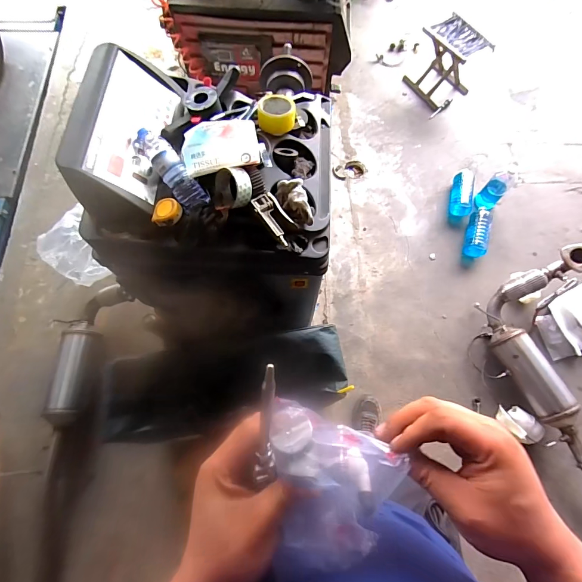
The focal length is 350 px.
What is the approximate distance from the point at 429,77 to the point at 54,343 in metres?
2.384

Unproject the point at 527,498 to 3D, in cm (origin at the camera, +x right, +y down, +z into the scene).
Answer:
(17.1, 15.0, 25.0)

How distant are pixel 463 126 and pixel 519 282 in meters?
1.077

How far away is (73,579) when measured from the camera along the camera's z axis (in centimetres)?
119.9

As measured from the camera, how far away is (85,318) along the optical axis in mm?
1375

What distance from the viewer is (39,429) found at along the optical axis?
52.41 inches

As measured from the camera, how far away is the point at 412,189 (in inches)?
67.25

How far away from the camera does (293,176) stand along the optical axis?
0.810 metres

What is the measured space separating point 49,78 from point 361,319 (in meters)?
2.204

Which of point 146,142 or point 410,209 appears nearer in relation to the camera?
point 146,142

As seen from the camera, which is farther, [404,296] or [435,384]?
[404,296]

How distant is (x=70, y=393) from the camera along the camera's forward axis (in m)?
1.292

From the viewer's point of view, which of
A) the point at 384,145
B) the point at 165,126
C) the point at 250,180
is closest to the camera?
the point at 250,180

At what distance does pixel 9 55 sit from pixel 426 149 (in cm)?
248.7

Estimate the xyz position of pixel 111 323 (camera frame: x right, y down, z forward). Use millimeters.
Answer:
(-794, 144, 1528)

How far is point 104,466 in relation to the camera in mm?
1306

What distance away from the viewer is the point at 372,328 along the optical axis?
1442 mm

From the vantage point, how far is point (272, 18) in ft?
5.153

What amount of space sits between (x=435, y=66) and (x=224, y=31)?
1232 mm

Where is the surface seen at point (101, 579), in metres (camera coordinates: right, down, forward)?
(-0.679, 1.033, 1.237)

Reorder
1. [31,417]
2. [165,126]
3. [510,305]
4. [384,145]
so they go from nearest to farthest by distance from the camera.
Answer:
1. [165,126]
2. [31,417]
3. [510,305]
4. [384,145]

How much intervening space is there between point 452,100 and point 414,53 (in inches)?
16.96

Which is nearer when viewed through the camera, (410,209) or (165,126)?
(165,126)
